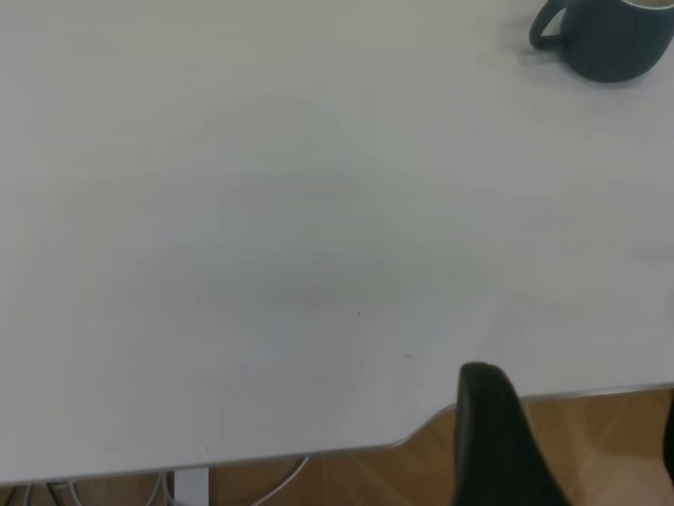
Q1. What is the distance between the camera and the spot at pixel 464,26? Give it in millimetres. Just the number.
A1. 603

Q2. Where along the depth axis is the grey cup seen at 611,38, counting from the camera? Give it in millimetres. Just the number.
A2. 535

Q3. What's the distance to the spot at pixel 181,479 from the camera position? Give it in millimetres. Just the number.
A3. 1434

